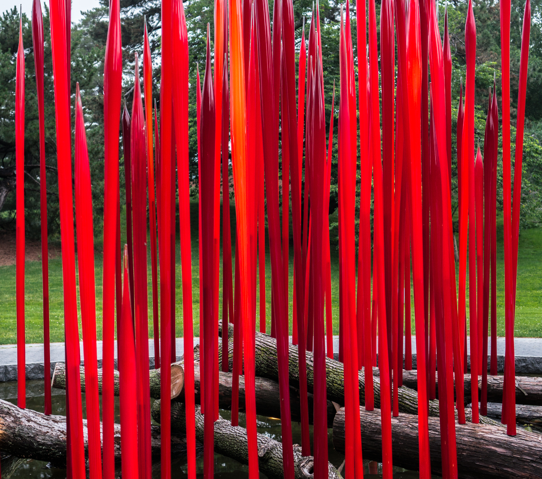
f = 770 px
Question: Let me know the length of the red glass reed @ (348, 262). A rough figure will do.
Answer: 9 feet

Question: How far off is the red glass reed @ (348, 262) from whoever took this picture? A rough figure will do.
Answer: 14 feet

